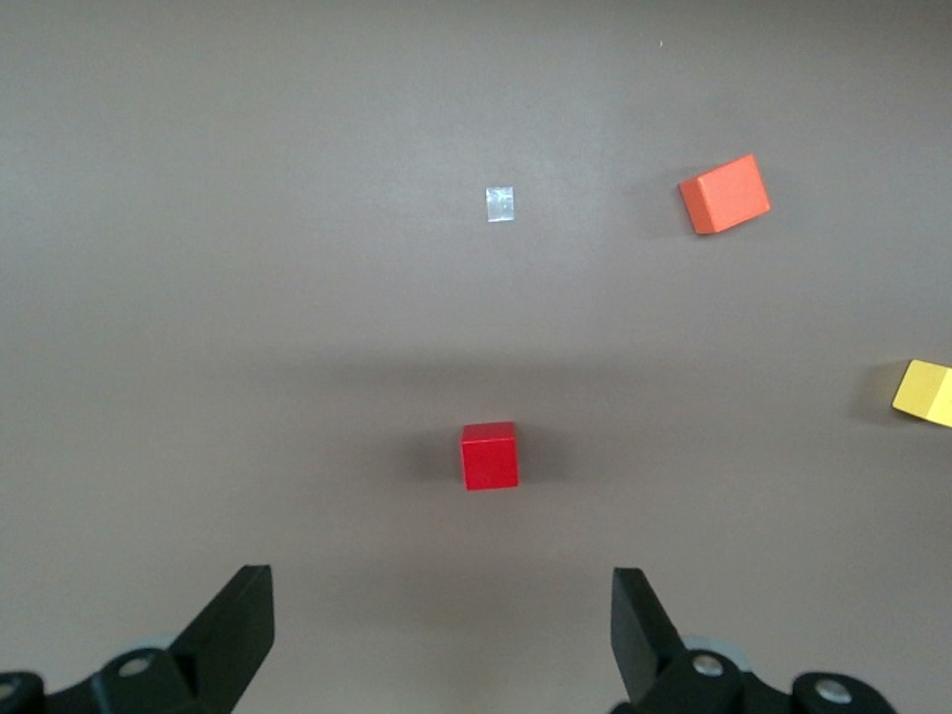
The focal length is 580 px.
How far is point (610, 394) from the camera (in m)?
0.56
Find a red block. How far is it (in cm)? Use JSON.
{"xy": [487, 445], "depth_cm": 51.8}
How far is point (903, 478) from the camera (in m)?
0.57
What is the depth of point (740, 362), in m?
0.55
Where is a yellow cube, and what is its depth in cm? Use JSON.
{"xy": [924, 394], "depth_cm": 52.1}
